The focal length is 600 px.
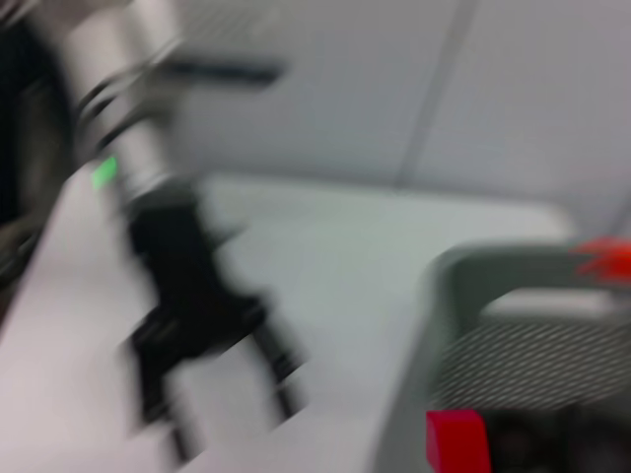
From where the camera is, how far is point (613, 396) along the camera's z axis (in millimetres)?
496

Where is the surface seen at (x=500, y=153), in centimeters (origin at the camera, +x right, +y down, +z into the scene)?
(21.8, -10.7, 73.4)

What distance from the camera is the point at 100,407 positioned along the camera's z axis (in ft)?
1.532

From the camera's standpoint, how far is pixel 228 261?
0.598 meters

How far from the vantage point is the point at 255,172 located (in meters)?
0.735

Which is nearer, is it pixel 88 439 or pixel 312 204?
pixel 88 439

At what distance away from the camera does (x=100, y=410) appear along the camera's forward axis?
1.525 feet

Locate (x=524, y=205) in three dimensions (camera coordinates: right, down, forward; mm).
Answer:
(251, -44, 747)

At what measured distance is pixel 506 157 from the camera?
739 millimetres

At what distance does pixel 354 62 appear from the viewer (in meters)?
0.649

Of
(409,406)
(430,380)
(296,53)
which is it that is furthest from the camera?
(296,53)

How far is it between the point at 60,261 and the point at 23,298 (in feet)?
0.165

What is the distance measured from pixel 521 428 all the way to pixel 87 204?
1.538 ft

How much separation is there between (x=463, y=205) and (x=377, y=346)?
0.256 m

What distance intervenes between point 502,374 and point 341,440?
0.137 metres

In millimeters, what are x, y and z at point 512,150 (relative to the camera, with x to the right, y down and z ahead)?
(232, -110, 732)

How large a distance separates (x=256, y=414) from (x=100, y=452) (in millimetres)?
118

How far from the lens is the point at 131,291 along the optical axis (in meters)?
0.553

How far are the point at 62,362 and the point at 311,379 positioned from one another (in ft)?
0.668

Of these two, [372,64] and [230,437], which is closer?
[230,437]

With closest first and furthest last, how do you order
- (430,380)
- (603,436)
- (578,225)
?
(430,380)
(603,436)
(578,225)

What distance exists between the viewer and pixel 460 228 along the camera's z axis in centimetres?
69.2

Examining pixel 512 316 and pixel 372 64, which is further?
pixel 372 64
